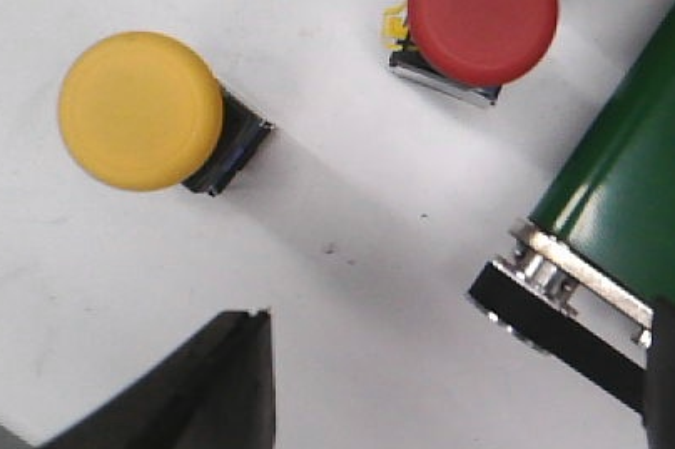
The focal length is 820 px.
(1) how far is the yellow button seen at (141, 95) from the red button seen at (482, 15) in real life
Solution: 84 mm
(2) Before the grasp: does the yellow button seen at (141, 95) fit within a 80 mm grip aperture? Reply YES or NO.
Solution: YES
